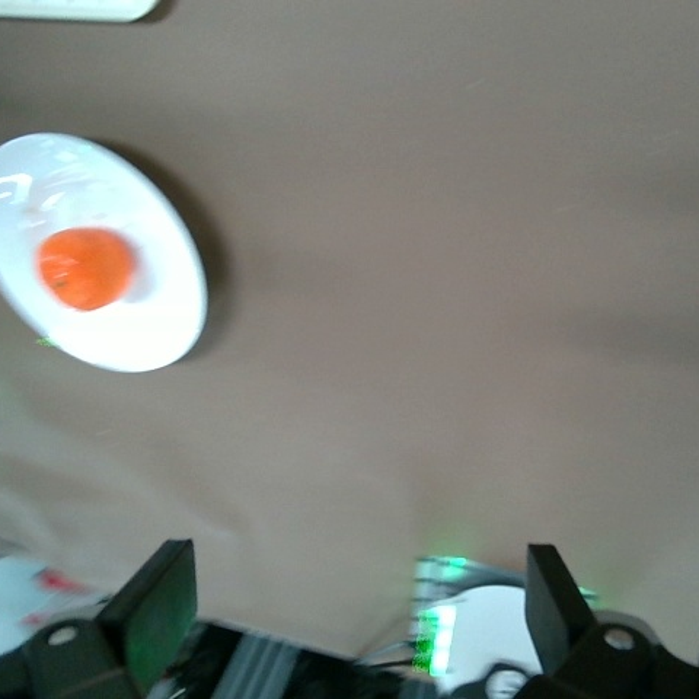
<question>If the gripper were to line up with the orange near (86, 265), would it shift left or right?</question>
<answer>Left.</answer>
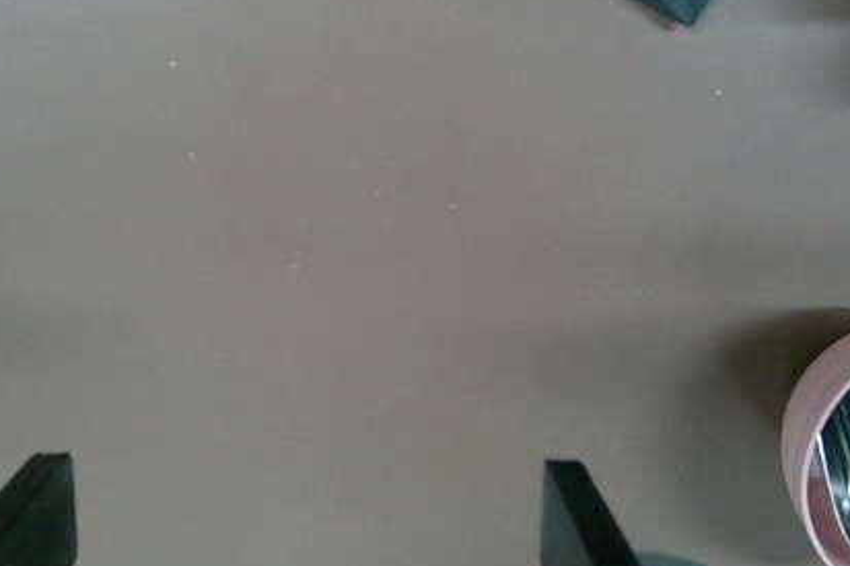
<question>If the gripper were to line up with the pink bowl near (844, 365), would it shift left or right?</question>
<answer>Right.</answer>
